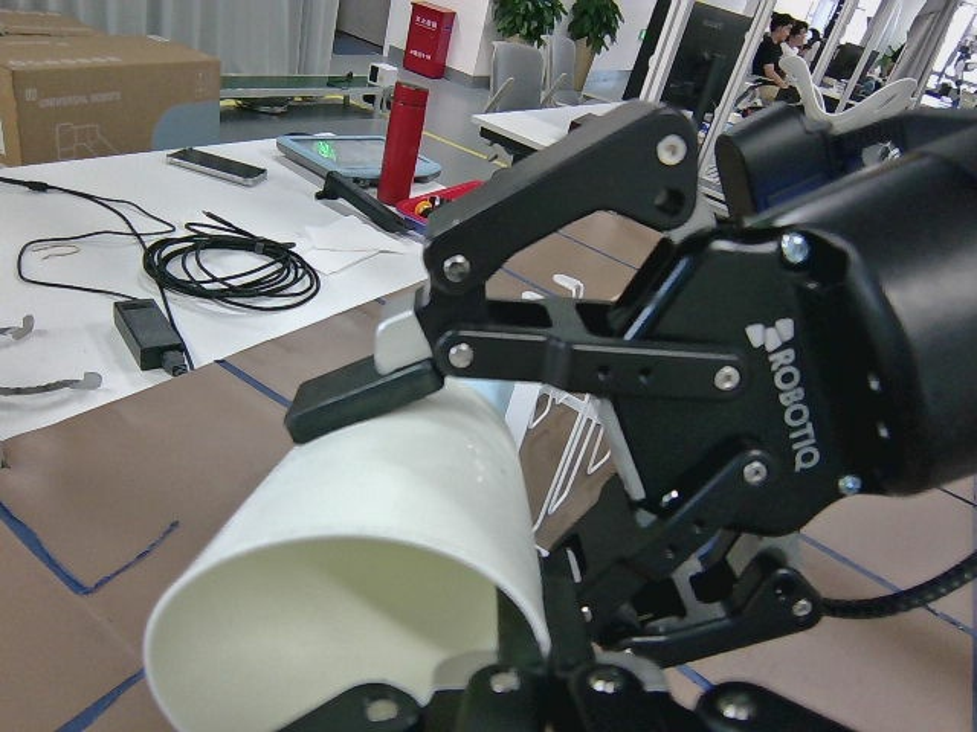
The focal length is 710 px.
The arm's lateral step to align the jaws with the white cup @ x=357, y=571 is 5 centimetres to the left.
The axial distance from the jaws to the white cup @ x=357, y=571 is 3 centimetres.
